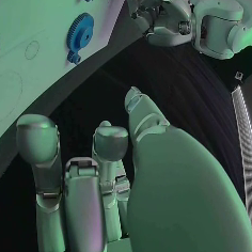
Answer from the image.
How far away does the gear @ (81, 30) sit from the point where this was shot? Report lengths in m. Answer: 0.219 meters.
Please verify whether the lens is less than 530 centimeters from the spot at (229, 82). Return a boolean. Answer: True
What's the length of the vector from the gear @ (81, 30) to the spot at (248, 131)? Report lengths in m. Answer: 2.293 meters.
